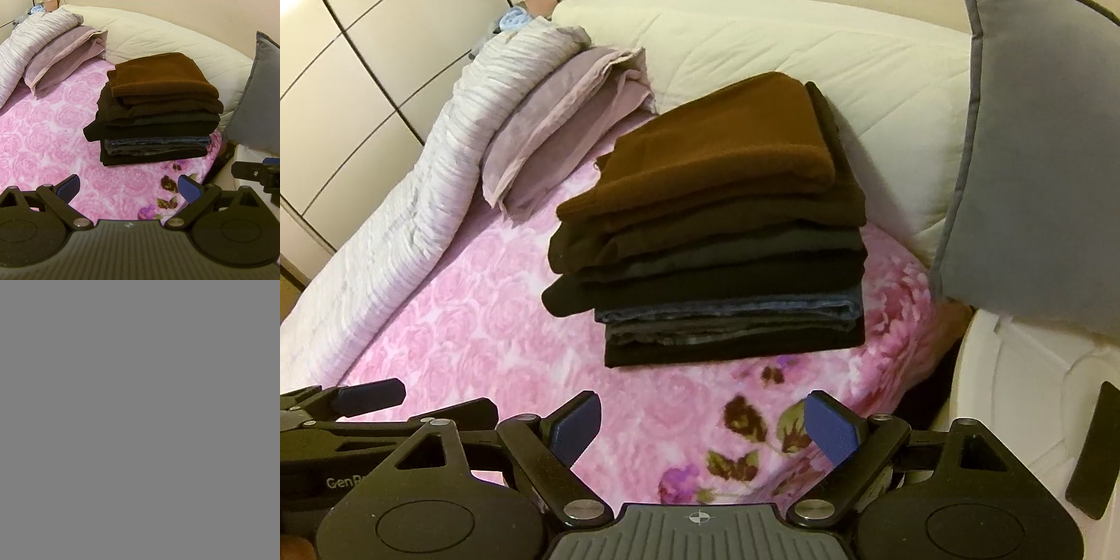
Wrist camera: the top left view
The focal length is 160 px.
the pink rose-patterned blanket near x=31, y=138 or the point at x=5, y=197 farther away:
pink rose-patterned blanket near x=31, y=138
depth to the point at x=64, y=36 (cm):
62.0
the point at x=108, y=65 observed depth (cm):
78.4
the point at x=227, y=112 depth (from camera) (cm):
52.7
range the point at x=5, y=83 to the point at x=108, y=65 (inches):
21.6
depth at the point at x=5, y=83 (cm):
50.6
